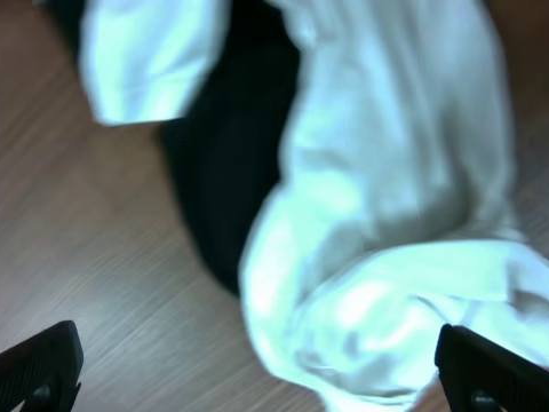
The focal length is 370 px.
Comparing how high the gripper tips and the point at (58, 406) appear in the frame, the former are higher.
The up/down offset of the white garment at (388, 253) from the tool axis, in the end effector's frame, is 3 cm down.
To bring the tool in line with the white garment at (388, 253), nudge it right.
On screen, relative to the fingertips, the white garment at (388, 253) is higher.
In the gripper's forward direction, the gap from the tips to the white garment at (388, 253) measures 9 cm.
